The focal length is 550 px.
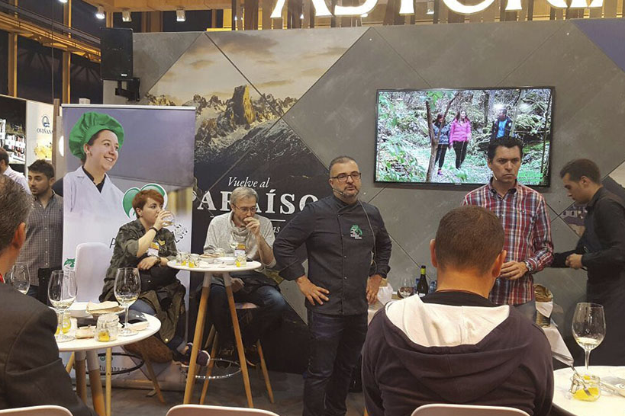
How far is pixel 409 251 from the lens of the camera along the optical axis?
452 centimetres

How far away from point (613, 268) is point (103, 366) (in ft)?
12.9

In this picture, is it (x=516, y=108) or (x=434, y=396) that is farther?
(x=516, y=108)

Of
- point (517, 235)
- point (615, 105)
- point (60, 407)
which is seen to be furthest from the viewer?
point (615, 105)

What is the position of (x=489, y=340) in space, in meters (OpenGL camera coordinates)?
(0.47, -0.35, -1.44)

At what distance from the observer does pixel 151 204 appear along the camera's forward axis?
426 cm

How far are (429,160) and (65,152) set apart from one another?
293cm

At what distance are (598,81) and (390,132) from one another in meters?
1.62

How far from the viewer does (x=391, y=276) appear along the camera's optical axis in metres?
4.55

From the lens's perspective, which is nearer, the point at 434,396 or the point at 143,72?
the point at 434,396

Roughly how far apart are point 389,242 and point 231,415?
232 cm

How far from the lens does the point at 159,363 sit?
4.26m

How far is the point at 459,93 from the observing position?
14.3 ft

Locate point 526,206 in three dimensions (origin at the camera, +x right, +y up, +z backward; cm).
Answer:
(128, 1, -326)

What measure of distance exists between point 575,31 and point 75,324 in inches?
157

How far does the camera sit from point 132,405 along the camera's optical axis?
4.01 m

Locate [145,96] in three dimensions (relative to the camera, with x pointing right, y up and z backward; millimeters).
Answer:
(-1527, 1022, -4979)

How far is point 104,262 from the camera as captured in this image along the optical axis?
4.24 meters

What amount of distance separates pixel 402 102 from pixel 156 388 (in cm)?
293

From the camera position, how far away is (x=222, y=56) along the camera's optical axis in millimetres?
4829

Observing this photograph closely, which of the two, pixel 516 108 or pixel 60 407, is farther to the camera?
pixel 516 108

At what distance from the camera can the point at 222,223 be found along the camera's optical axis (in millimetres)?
4504

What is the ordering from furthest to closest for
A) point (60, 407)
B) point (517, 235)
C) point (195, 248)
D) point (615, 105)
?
point (195, 248), point (615, 105), point (517, 235), point (60, 407)
